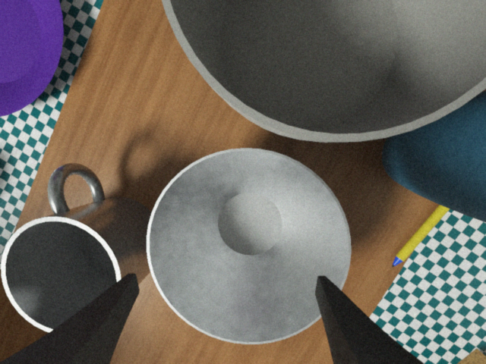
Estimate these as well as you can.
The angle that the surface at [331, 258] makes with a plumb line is 25°.
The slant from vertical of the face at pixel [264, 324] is 25°.
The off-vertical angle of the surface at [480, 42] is 3°.
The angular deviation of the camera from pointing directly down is 8°.
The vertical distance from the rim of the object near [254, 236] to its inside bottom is 6.5 centimetres.
